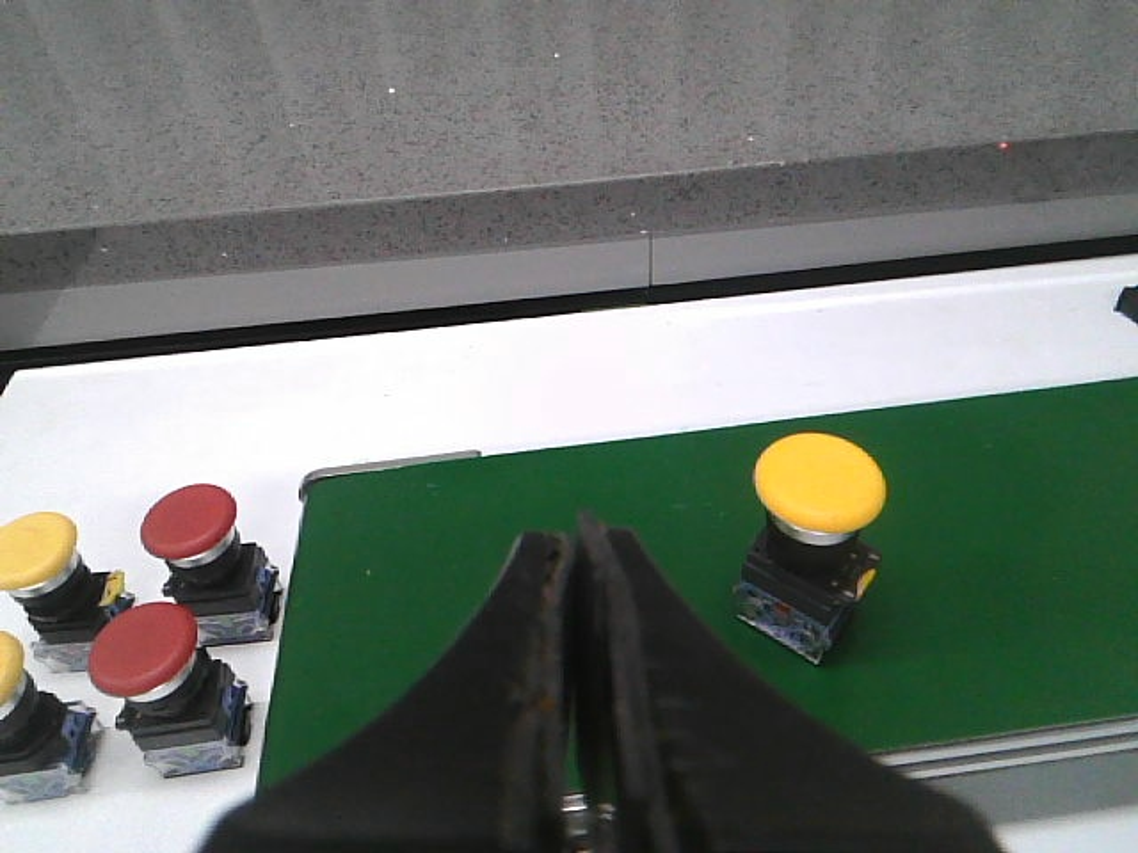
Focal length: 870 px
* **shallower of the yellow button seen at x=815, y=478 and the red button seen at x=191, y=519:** the yellow button
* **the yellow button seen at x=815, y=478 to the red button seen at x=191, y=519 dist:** 0.25m
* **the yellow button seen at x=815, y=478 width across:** 0.04m
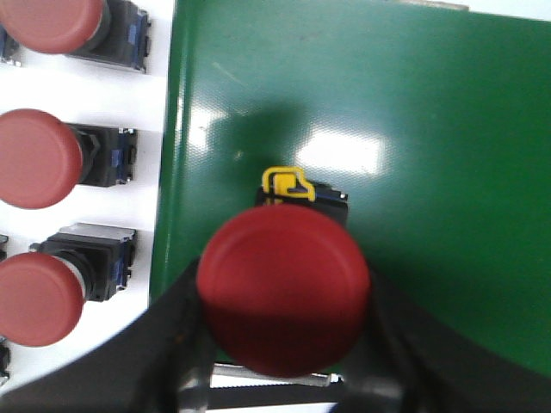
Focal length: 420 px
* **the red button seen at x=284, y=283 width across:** 0.04m
